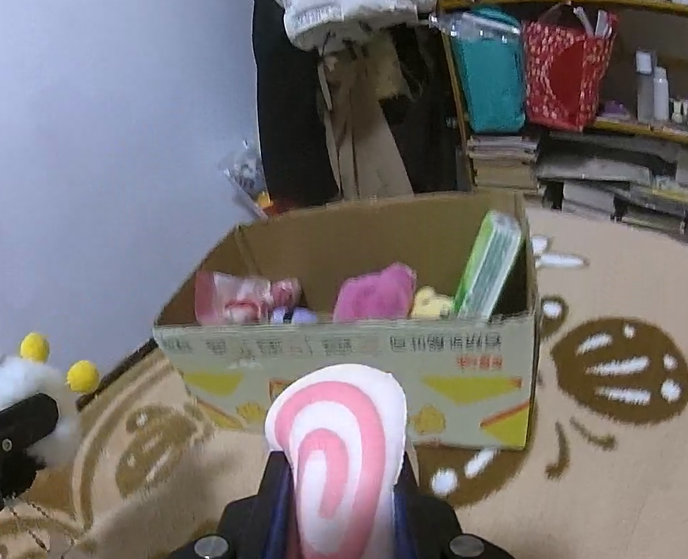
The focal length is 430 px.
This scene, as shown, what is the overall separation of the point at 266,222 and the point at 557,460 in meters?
0.289

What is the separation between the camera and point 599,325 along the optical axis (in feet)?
1.045

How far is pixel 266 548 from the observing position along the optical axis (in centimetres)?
7.1

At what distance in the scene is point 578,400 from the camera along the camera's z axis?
26.5 centimetres

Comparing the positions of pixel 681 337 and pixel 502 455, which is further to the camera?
pixel 681 337

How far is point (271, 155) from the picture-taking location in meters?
1.138

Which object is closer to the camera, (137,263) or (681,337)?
(681,337)

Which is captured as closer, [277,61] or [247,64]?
[277,61]

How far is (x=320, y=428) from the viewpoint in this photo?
0.104m

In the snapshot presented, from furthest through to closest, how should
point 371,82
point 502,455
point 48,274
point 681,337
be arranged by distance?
point 371,82
point 48,274
point 681,337
point 502,455

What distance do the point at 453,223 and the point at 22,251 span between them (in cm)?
104.4

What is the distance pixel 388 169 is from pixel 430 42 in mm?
427

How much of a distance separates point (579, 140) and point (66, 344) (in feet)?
4.783

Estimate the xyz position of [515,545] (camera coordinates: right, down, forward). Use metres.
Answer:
(0.099, 0.144, 0.195)

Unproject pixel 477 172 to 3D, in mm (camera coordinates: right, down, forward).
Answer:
(362, -303, 1125)

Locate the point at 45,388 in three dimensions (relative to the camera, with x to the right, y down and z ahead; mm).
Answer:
(-134, 43, 155)

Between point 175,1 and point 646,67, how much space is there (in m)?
1.257

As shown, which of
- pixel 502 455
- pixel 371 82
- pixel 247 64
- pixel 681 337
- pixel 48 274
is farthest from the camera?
pixel 247 64

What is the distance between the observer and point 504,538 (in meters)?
0.201

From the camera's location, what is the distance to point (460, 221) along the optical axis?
1.042ft

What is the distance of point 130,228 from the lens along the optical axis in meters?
1.086

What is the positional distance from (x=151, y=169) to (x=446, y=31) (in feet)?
2.779

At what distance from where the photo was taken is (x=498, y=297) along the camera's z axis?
0.272m
